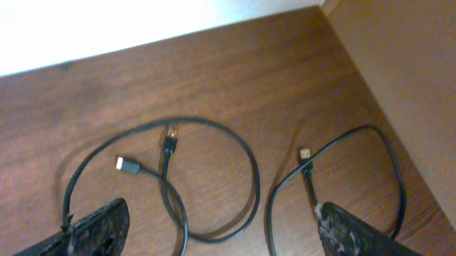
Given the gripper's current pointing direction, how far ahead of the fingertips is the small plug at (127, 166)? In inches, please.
6.1 in
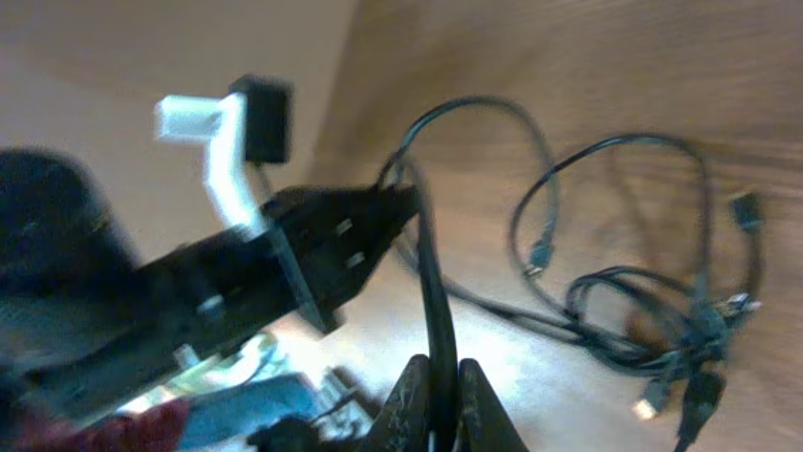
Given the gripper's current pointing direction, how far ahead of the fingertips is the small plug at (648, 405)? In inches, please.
6.5 in
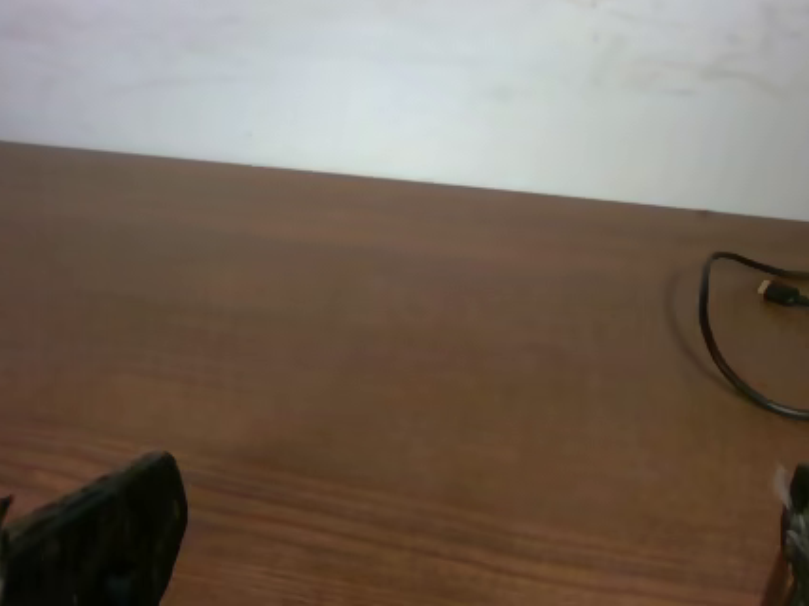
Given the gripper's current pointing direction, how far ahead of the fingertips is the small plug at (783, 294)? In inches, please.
13.6 in
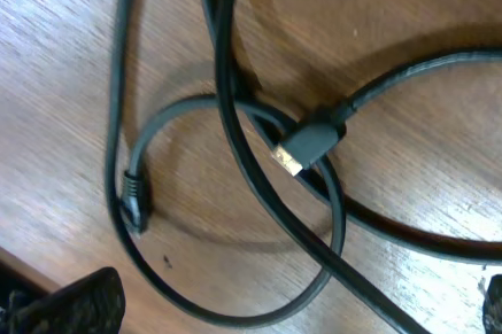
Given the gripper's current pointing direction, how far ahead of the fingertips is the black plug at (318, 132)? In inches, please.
2.1 in
